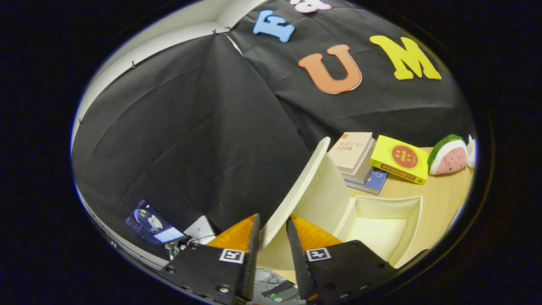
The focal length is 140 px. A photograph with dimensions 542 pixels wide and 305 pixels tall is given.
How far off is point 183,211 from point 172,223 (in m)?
0.18

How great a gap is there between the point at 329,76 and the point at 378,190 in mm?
673

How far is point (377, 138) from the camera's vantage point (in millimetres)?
626

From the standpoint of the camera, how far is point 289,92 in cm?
79.1

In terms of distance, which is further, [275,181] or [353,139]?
[275,181]

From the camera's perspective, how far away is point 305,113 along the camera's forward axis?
2.733ft

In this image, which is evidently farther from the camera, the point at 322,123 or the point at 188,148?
the point at 322,123

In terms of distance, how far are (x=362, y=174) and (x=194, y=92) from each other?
962mm

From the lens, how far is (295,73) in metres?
0.67

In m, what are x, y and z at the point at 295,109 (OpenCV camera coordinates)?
(0.137, -0.340, 0.856)

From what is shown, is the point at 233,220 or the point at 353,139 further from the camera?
the point at 233,220

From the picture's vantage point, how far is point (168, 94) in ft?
1.72

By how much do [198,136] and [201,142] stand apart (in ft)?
0.14

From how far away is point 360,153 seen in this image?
1.586 ft

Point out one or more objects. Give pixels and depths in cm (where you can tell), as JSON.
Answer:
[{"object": "storage box", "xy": [413, 220]}, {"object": "small lit screen", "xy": [153, 223]}, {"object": "raised lid", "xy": [297, 190]}, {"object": "light wooden table", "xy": [440, 199]}, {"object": "black cloth wall", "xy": [191, 140], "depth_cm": 64.9}]

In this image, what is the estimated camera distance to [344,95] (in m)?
0.60

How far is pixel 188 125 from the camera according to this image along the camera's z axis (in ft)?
2.06

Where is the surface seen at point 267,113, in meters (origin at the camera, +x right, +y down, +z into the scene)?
(-0.046, -0.294, 0.823)
